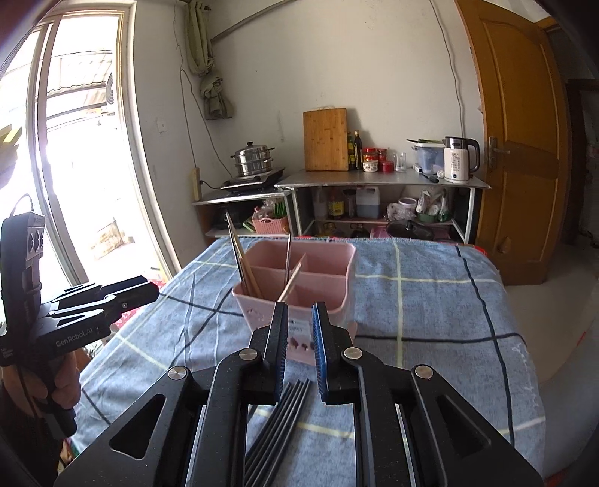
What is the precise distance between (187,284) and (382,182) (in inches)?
39.22

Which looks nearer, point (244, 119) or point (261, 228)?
point (261, 228)

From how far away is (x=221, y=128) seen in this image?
163.2cm

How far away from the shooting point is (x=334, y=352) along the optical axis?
7.9 centimetres

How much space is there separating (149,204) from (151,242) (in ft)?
0.897

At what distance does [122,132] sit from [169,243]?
0.823 metres

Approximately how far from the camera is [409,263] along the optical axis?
0.464 m

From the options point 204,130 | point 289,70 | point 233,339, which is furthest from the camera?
point 204,130

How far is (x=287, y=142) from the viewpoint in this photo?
156.8 cm

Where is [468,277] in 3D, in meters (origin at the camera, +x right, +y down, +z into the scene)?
(0.352, 0.052, 0.378)

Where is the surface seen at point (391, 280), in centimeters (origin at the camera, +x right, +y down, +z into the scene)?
(18.2, 5.7, 42.4)

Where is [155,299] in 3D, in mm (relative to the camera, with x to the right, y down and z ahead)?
(-129, 43, 177)

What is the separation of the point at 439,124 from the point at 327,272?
1.496m

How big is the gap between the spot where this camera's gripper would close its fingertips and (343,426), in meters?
0.184

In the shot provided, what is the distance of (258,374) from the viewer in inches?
2.82

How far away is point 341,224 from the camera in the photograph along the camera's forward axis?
1645mm

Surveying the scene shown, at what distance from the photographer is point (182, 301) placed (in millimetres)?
458

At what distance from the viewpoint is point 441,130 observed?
1.155 meters

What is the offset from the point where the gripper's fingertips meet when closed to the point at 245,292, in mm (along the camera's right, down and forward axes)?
(-74, 20, 180)

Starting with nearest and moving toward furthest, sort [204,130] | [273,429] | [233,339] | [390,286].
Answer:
[273,429] < [233,339] < [390,286] < [204,130]

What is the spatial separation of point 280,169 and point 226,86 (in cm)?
89.3

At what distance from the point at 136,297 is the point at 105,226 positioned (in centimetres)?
415.9

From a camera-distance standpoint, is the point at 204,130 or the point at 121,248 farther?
the point at 121,248

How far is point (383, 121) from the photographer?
1280 mm

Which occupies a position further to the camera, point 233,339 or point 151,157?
point 151,157

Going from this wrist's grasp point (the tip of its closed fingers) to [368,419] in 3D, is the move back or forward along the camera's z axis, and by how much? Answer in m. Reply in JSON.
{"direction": "back", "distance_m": 0.081}

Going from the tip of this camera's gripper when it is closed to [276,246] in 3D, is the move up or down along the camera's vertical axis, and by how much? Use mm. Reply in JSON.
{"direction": "up", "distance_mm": 44}
